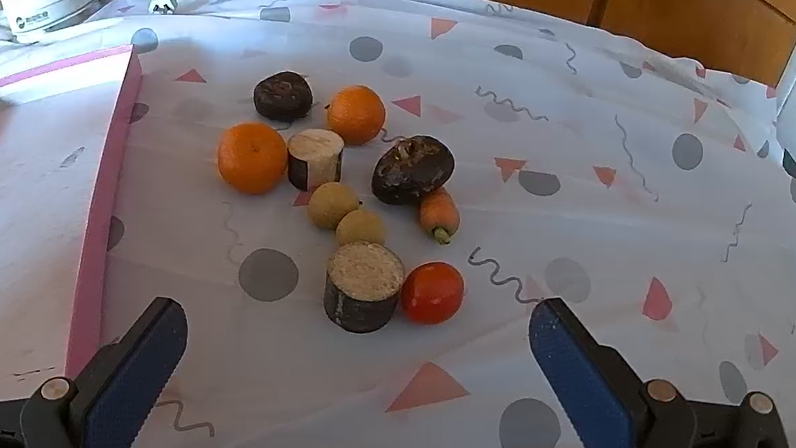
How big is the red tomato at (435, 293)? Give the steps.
Real size ≈ 2.8 cm
Opposite edges: (401, 293), (463, 293)
Size in the image = 463 − 401 = 62 px
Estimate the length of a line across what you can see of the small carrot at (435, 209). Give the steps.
Real size ≈ 2.6 cm
Opposite edges: (426, 195), (452, 236)
Size in the image = √((452 − 426)² + (236 − 195)²) = 49 px
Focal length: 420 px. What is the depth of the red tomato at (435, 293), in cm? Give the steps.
Depth = focal length × real size / size in the image = 420 × 2.8 / 62 = 19.0 cm
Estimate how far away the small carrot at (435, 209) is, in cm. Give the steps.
Depth = focal length × real size / size in the image = 420 × 2.6 / 49 = 22.3 cm
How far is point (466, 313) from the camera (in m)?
0.192
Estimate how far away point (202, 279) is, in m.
0.193
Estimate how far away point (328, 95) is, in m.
0.324
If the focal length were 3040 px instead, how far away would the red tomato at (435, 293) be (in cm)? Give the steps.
Depth = focal length × real size / size in the image = 3040 × 2.8 / 62 = 137.3 cm
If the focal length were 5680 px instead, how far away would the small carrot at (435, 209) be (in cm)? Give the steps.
Depth = focal length × real size / size in the image = 5680 × 2.6 / 49 = 301.4 cm
